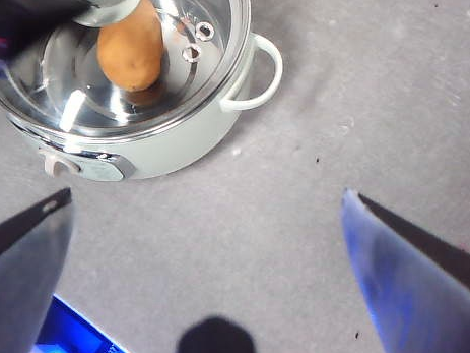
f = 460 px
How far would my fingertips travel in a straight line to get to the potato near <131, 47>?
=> 30.8 cm
